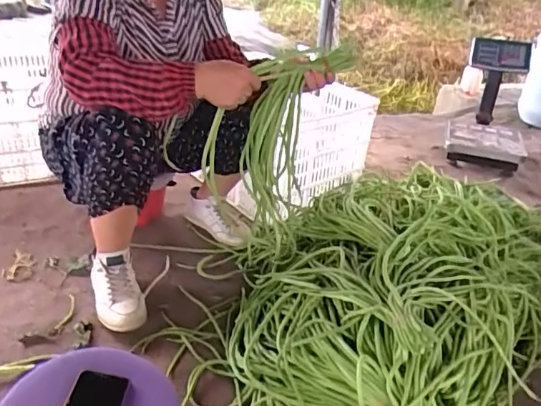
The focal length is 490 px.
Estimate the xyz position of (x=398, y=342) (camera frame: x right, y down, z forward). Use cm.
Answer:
(20.3, 22.0, 77.2)

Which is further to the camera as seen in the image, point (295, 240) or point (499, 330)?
point (295, 240)

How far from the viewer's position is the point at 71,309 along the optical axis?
3.327 feet

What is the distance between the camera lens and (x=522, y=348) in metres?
1.014

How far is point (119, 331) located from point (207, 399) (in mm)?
221

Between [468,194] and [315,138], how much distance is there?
1.423 feet

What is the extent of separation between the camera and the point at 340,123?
132.0 cm

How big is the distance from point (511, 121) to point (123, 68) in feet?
7.030

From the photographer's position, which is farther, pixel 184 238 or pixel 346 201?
pixel 184 238

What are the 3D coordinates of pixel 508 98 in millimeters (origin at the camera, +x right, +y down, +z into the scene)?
(1220, -534, 2501)

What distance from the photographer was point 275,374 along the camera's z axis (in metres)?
0.868

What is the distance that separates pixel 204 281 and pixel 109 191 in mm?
352

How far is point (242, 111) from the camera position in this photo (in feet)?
3.474

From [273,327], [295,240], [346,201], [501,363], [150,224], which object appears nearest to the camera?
[501,363]

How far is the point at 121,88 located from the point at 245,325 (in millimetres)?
493

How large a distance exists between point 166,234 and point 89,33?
2.018ft

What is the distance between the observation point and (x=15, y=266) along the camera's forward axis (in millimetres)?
1119

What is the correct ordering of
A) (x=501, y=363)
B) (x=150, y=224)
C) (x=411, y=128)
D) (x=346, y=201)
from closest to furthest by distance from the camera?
1. (x=501, y=363)
2. (x=346, y=201)
3. (x=150, y=224)
4. (x=411, y=128)

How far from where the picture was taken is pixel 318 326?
0.832 meters

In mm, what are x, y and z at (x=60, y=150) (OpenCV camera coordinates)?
(-435, -109, 1009)

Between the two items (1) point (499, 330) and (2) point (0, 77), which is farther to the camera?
(2) point (0, 77)

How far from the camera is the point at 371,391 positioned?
2.500ft

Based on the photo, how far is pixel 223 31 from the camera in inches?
42.83
